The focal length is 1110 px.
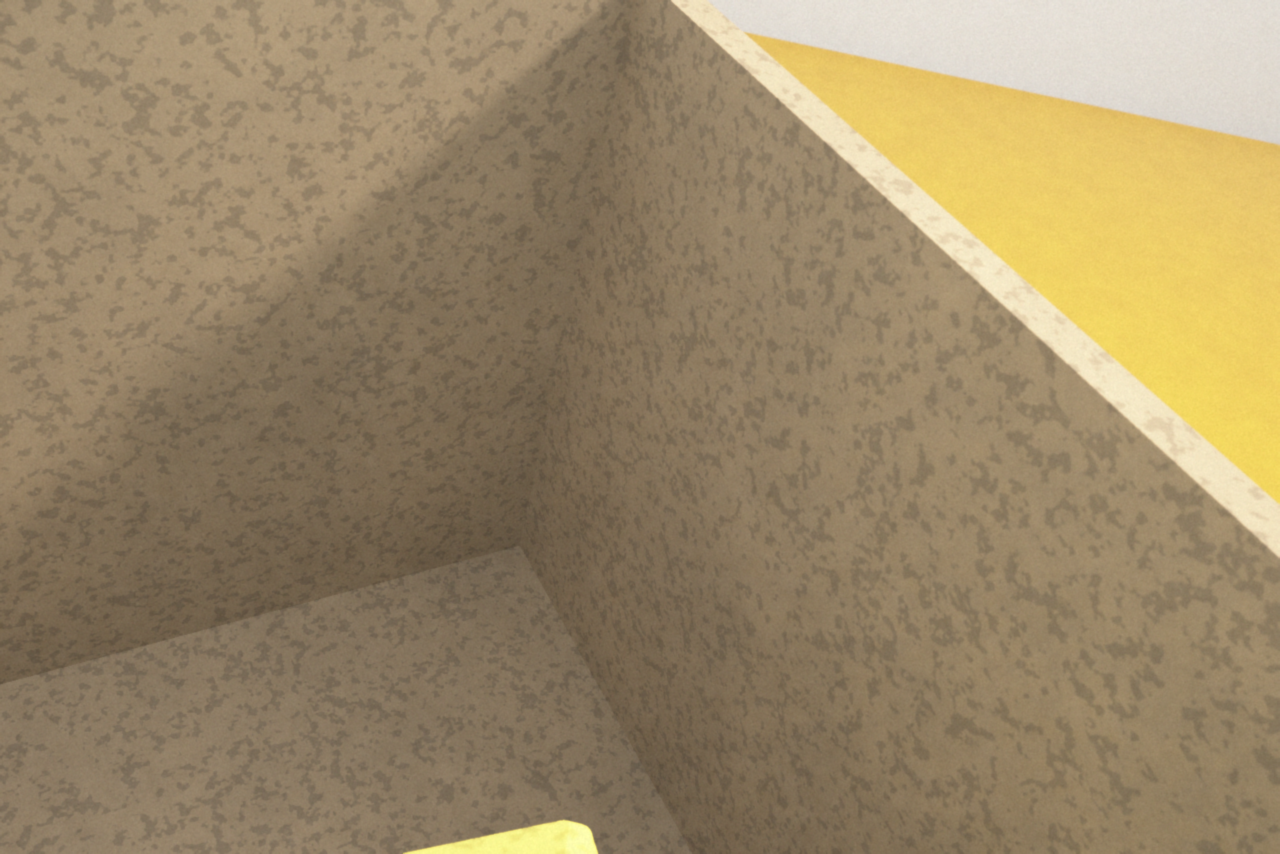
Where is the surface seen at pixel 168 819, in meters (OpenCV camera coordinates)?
(-0.103, 0.086, 0.242)

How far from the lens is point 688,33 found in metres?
0.200

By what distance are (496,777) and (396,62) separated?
16.4cm

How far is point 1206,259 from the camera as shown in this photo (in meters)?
2.512

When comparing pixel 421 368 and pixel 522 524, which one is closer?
pixel 421 368

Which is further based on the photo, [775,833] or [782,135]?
[775,833]

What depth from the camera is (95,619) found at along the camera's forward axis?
0.844 feet

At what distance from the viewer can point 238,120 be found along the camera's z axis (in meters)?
0.191

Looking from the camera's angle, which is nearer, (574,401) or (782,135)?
(782,135)

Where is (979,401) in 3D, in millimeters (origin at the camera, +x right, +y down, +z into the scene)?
(48, -4, 157)

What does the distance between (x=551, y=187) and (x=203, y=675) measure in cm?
14.5

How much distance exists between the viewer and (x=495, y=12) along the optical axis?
200 mm

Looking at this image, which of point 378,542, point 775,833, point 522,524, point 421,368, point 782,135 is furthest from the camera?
point 522,524

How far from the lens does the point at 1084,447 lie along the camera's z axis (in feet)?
0.468

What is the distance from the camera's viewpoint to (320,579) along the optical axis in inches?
11.29

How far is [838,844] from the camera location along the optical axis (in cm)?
20.8

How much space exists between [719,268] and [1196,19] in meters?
3.212

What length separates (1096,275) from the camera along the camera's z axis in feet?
7.703

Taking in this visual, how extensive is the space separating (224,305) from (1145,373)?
2163 mm

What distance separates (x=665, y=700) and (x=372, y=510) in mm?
87

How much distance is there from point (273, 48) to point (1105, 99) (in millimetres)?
3259

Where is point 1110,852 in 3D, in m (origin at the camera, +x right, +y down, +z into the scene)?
(0.064, 0.058, 0.152)

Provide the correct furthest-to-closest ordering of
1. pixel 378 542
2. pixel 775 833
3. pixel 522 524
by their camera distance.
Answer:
pixel 522 524
pixel 378 542
pixel 775 833
